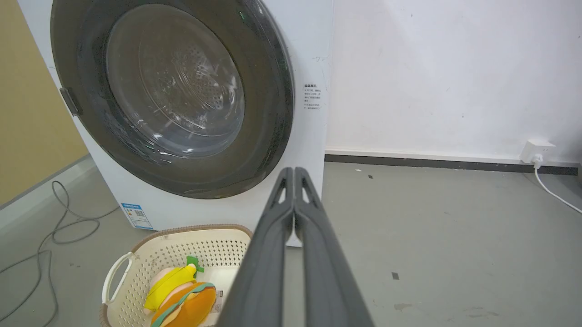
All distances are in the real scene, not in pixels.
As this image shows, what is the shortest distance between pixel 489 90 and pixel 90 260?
1486 millimetres

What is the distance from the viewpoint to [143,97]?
1.656ft

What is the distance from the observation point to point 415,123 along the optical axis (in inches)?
35.94

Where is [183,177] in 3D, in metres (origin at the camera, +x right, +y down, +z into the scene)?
(-0.248, 0.035, 0.520)

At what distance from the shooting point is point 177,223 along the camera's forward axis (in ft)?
2.209

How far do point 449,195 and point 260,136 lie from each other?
822 millimetres

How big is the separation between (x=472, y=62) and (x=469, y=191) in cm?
48.7

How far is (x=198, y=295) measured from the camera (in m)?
0.490

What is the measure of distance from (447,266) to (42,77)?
5.285 feet

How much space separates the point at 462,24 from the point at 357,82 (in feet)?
1.233

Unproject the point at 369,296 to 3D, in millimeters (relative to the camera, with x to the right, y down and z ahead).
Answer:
(203, 340, 559)

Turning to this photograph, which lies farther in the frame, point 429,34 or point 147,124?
point 429,34

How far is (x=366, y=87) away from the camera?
2.844 feet

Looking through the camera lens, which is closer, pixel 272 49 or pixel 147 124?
pixel 272 49

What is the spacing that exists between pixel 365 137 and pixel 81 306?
1092 millimetres

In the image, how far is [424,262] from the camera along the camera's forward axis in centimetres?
63.2

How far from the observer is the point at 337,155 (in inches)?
41.20

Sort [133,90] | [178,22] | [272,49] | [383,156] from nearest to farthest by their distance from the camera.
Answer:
[272,49]
[178,22]
[133,90]
[383,156]

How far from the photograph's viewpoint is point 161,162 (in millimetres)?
521

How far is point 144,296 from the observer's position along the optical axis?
51.5cm

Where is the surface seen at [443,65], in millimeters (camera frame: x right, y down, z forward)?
(552, -348, 784)

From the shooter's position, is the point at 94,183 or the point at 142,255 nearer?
the point at 142,255

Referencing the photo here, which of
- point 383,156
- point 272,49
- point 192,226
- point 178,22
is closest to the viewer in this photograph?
point 272,49
